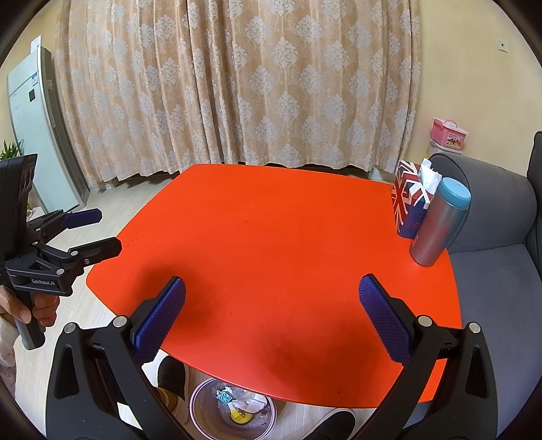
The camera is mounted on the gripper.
From the camera, how far is the surface at (117, 93)? A rough figure will do. -> ~94 cm.
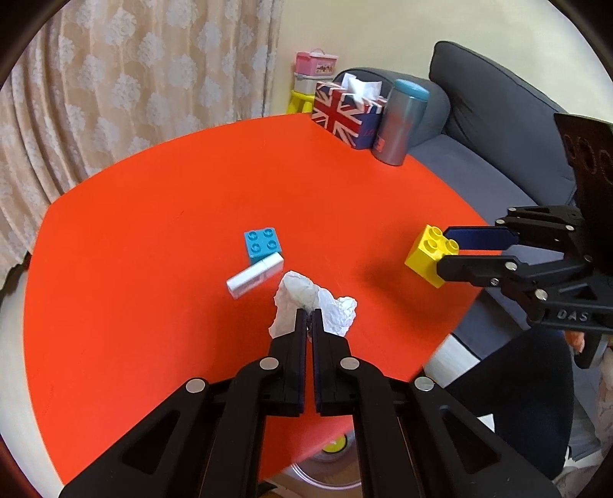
From the camera, how far is the surface at (159, 217)? A rough figure will do. -> ~25 cm.
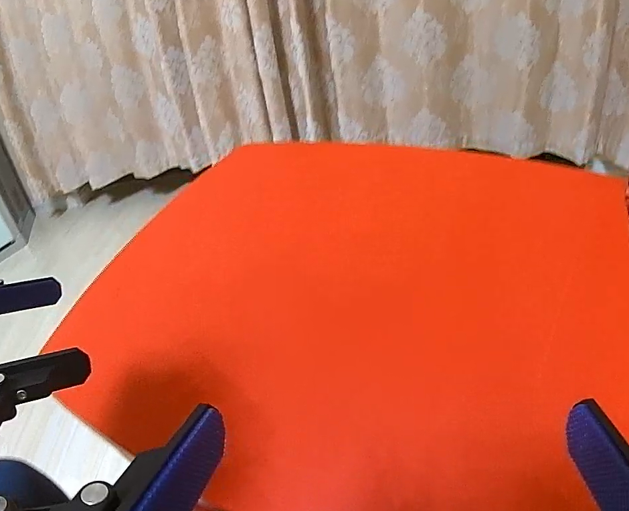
From the camera, how far is the surface at (107, 220)? A rough figure will do. -> ~169 cm.
